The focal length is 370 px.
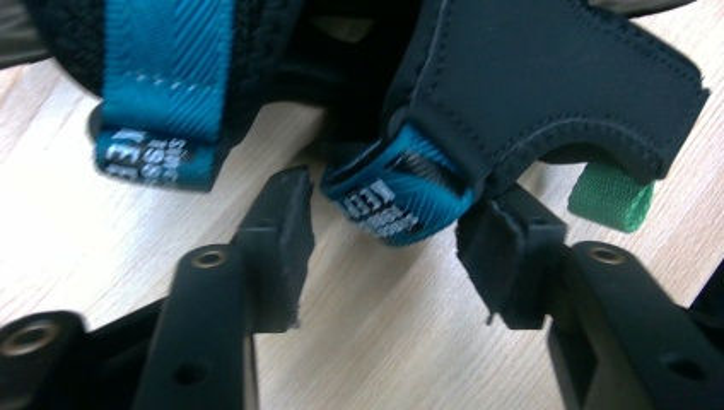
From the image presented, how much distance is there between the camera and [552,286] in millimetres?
79

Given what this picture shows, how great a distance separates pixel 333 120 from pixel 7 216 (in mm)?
108

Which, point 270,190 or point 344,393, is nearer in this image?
point 270,190

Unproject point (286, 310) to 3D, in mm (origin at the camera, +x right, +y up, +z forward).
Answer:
(-16, -22, 80)

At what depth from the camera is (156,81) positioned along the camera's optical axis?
6.8cm

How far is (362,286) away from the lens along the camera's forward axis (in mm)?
125

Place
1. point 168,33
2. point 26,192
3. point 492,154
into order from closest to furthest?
point 168,33
point 492,154
point 26,192

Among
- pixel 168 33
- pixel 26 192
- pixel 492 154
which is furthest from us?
pixel 26 192

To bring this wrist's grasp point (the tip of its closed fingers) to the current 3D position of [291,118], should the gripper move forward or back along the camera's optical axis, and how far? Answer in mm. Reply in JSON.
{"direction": "forward", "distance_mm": 18}

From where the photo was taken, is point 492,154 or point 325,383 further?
point 325,383

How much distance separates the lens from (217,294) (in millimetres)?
63

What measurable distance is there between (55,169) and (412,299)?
12.5 centimetres

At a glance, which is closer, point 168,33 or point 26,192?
point 168,33

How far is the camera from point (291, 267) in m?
0.080

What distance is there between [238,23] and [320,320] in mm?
92

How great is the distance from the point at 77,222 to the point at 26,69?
0.053 metres

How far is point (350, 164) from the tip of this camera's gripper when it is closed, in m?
0.020

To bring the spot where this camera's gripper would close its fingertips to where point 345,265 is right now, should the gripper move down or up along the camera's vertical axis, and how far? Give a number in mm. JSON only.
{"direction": "down", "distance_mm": 25}

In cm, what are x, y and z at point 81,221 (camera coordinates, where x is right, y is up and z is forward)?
(-9.1, -0.5, 11.9)

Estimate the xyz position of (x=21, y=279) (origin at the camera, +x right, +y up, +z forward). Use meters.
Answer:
(-0.108, -0.023, 0.117)

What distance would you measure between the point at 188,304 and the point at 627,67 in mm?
111

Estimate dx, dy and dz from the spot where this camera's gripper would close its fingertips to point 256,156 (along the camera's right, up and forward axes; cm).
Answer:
(-4.0, 1.2, 1.7)

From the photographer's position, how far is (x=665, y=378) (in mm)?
47

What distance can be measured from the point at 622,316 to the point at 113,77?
0.095m

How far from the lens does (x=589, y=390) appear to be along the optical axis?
62 mm

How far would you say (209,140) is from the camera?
0.072 m

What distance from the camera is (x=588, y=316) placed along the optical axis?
62mm
